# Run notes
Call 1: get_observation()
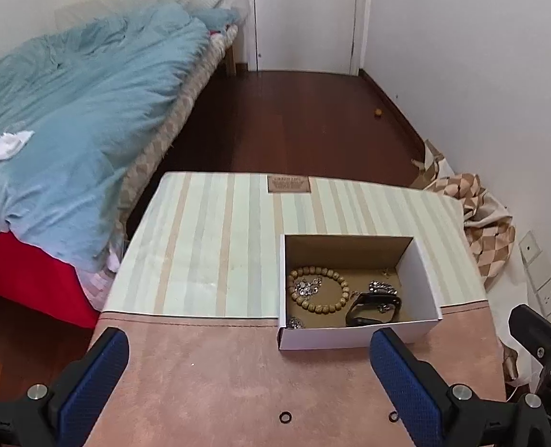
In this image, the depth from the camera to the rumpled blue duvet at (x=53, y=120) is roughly 403 mm.
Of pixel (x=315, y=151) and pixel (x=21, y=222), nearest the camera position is pixel (x=21, y=222).
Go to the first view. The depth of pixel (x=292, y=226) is 455 mm.
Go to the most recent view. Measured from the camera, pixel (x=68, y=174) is 361 mm away.
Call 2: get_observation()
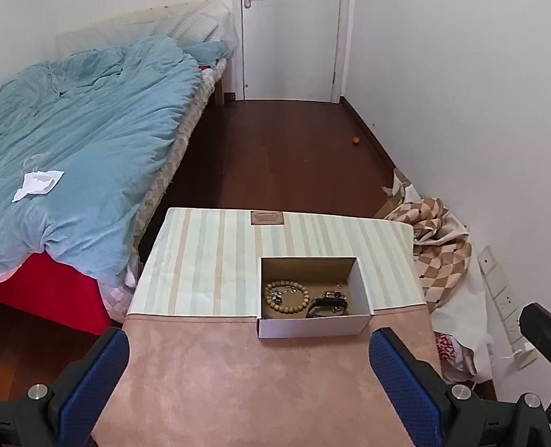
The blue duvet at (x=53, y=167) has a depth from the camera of 527 mm.
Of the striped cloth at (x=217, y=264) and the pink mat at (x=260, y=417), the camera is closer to the pink mat.
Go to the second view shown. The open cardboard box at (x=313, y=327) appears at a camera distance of 441 mm.
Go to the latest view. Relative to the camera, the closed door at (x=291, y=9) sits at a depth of 1929 mm.
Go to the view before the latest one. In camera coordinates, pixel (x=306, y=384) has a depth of 294 mm.
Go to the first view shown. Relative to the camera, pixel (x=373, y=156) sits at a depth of 1419 mm.
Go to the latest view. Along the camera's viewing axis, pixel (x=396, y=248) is 633 mm out.
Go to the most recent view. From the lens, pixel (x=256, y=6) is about 1894 mm away.
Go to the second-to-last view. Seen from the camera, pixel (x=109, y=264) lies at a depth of 457 mm.
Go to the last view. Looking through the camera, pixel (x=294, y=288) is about 537 mm away.
